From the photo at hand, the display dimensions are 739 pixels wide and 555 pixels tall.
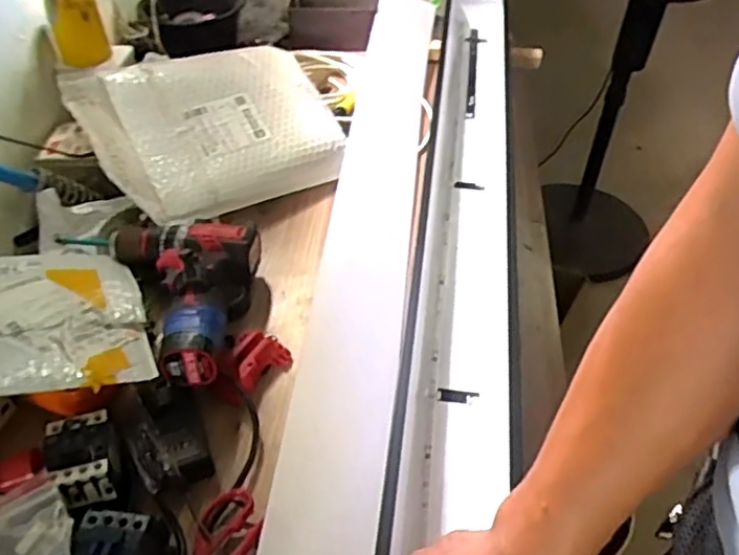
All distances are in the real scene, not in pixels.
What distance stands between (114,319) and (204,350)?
0.292ft

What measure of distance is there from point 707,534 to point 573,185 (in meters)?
1.503

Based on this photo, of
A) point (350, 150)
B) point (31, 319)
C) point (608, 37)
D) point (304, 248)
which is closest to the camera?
point (31, 319)

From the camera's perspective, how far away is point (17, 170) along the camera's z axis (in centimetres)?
68.3

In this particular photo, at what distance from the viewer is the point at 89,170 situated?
78.2cm

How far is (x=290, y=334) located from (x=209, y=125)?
0.290 meters

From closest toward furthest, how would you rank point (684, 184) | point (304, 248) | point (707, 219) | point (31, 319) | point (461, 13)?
point (707, 219) → point (31, 319) → point (304, 248) → point (461, 13) → point (684, 184)

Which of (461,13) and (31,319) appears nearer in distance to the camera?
(31,319)

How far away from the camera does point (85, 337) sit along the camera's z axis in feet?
1.798

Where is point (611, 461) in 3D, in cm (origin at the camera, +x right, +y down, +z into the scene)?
(12.1, 9.2, 32.8)

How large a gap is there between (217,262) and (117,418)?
0.630 feet

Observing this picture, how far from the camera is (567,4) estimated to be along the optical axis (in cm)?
150.3

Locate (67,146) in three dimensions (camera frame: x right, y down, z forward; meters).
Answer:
(-0.360, -0.157, 0.780)

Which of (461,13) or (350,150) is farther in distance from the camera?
(461,13)

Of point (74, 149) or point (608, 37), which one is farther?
point (608, 37)

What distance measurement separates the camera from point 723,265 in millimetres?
284

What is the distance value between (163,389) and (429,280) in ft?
0.922

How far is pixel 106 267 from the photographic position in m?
0.662

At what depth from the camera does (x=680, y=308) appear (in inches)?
11.53

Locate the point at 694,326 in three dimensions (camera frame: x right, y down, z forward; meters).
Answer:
(0.145, 0.022, 0.291)

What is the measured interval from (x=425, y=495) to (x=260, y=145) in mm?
461

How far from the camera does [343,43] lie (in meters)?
1.076

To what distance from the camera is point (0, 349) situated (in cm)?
51.8
